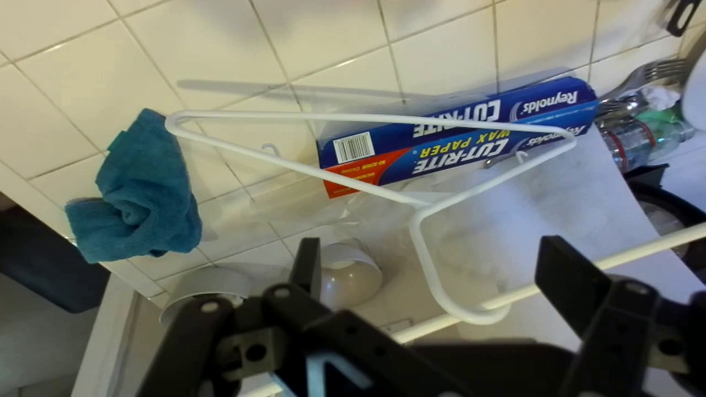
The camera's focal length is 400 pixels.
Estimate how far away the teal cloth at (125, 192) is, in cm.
48.1
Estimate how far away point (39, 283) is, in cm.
138.8
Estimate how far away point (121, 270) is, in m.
0.59
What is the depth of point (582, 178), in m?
0.49
